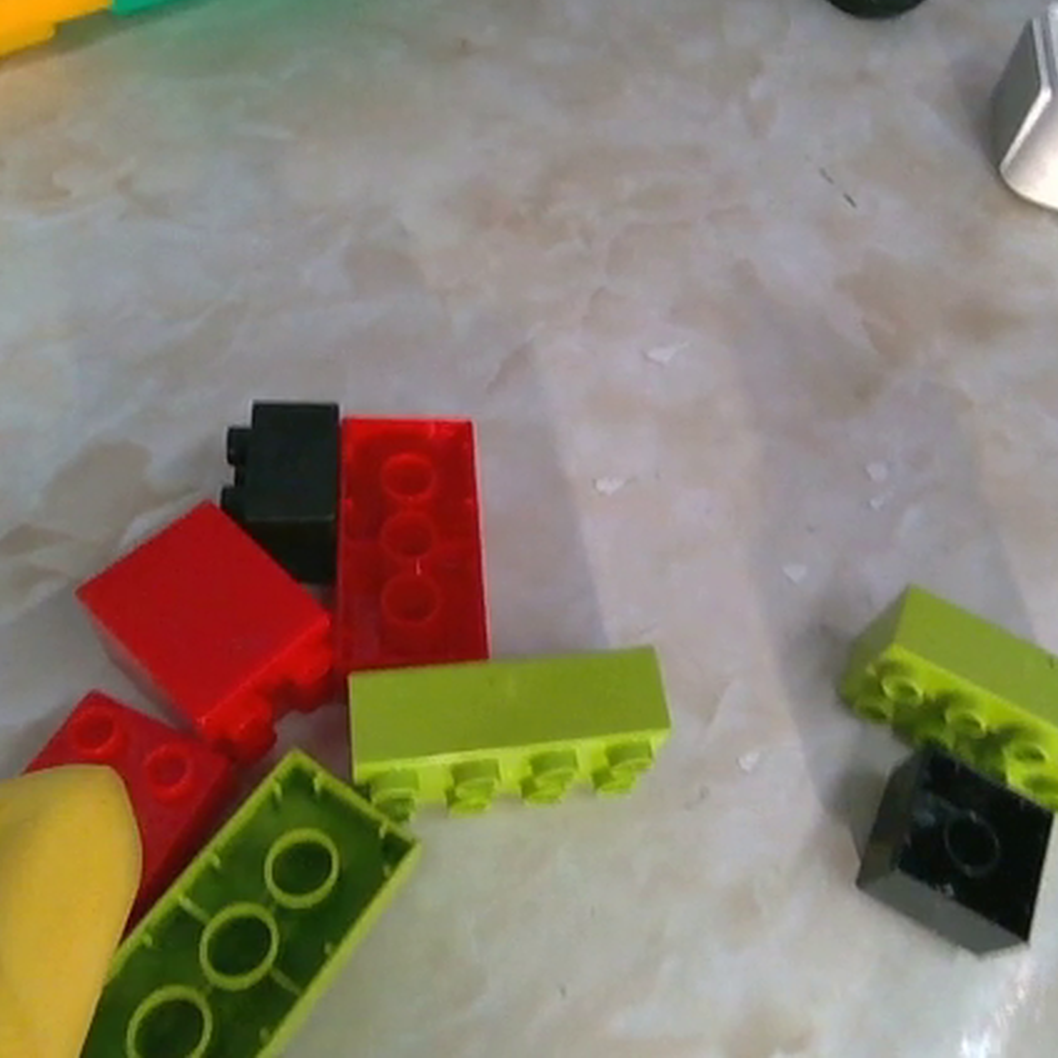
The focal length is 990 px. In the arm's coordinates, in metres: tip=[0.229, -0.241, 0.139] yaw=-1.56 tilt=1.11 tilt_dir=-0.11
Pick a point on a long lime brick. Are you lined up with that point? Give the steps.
Long lime brick: at (245, 939)
Where the gripper would land if lowered straight down: (475, 1011)
Error right in the image ≈ -0.044 m
Error up in the image ≈ 0.007 m
Image right, in the arm's axes = (cos(yaw), sin(yaw)) = (cos(-1.56), sin(-1.56)) = (0.011, -1.000)
Image up, in the arm's axes = (-sin(yaw), cos(yaw)) = (1.000, 0.011)
Move = error right * image right + error up * image up = -0.044 * (0.011, -1.000) + 0.007 * (1.000, 0.011) = (0.007, 0.044) m
New position = tip + move = (0.229, -0.241) + (0.007, 0.044) = (0.236, -0.197) m
Length of the move = sqrt(0.007^2 + 0.044^2) = 0.045 m
Lined up (within 0.02 m)? 0.045 >= 0.02, so no
